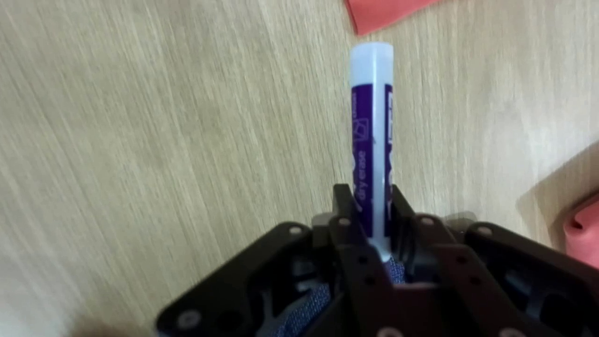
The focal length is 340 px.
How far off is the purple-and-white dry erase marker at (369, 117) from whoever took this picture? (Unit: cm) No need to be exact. approximately 14 cm
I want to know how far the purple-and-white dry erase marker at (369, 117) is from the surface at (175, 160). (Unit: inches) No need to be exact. approximately 6 in
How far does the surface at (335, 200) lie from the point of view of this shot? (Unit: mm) approximately 152 mm
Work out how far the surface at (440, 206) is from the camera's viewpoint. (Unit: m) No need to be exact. approximately 0.28 m
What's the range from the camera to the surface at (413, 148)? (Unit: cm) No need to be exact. approximately 26 cm
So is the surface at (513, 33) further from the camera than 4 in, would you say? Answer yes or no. yes
